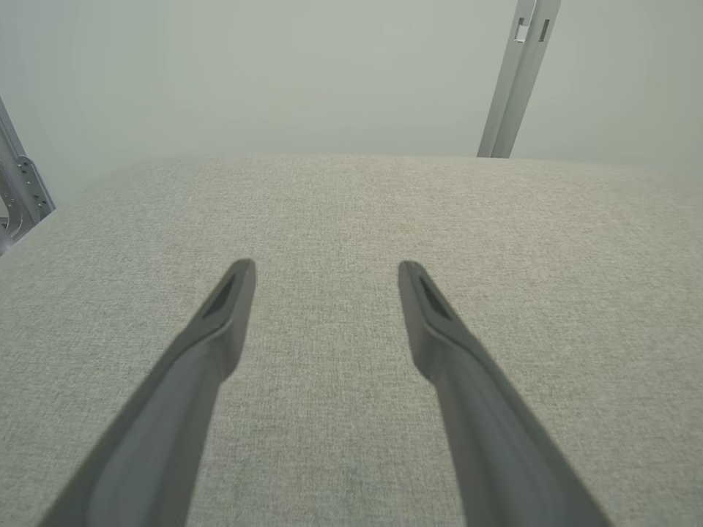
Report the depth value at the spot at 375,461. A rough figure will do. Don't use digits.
seventeen centimetres

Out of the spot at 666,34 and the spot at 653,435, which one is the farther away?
the spot at 666,34

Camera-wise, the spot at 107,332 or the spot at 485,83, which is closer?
the spot at 107,332

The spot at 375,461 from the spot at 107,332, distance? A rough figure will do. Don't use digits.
seventeen centimetres

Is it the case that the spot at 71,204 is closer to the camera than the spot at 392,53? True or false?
true

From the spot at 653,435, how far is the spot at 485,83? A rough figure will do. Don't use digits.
sixty-five centimetres

